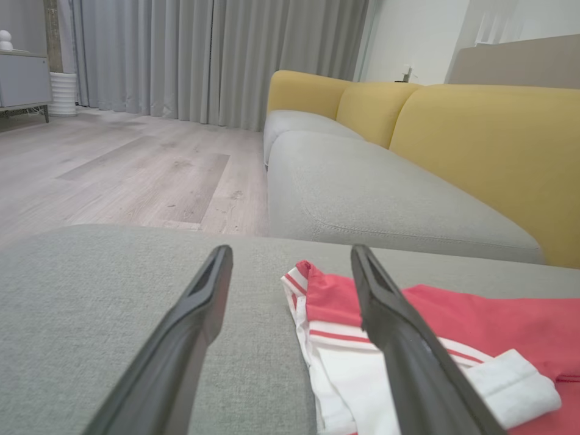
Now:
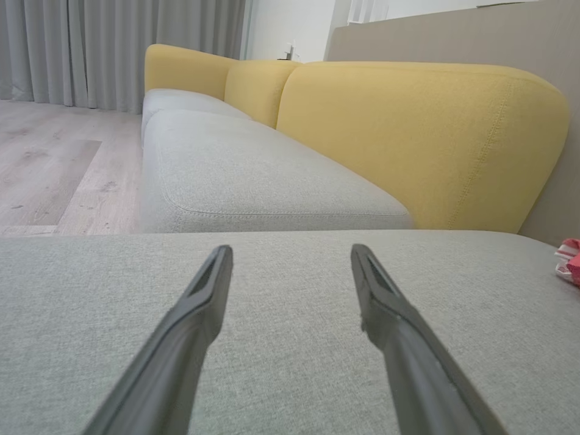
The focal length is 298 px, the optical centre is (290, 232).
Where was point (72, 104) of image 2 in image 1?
[206, 121]
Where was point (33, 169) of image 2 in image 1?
[181, 176]
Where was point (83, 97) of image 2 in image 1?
[215, 116]
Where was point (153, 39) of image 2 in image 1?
[277, 65]
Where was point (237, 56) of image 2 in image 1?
[351, 77]
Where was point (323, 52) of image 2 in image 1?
[445, 74]
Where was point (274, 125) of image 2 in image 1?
[387, 146]
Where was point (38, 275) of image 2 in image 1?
[254, 263]
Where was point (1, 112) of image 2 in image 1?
[155, 128]
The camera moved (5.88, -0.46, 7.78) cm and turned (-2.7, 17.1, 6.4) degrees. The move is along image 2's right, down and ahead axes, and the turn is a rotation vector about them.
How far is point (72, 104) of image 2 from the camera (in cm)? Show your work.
Match in image 1: (206, 121)
Lens distortion: small
Corrected for the turn = (206, 121) rotated by (2.7, -17.1, -6.4) degrees = (79, 103)
Parallax in x = 79 - 72 = 7 px, too small to triangulate
Depth by eye ≈ 279.1 cm
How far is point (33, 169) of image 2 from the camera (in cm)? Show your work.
Match in image 1: (181, 176)
Lens distortion: too large to triangulate
Depth by eye ≈ 128.6 cm
